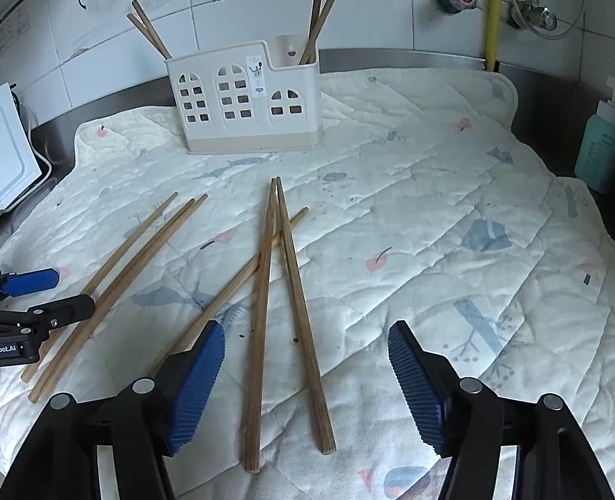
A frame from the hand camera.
- Which one is deeper in the image, the point at x=523, y=243 or the point at x=283, y=351?
- The point at x=523, y=243 is more distant.
- Tell me how far into the scene the point at x=280, y=42 sits, measured from the camera.
- Its depth is about 327 millimetres.
- Which sits in front relative to the camera, the point at x=389, y=104 or the point at x=387, y=398?
- The point at x=387, y=398, by the look of it.
- How far is the point at x=370, y=13 from where the picture was taken?
- Maybe 337 millimetres.
- Roughly how far is the point at x=387, y=398 from the point at x=370, y=13 in the actual scene?
- Roughly 461 millimetres in a straight line.
- Give me the depth of the point at x=431, y=155.
- 328 millimetres or so.
- Roughly how far is the point at x=280, y=42 from the point at x=283, y=351 in the actual scene?
- It comes to 361 millimetres.
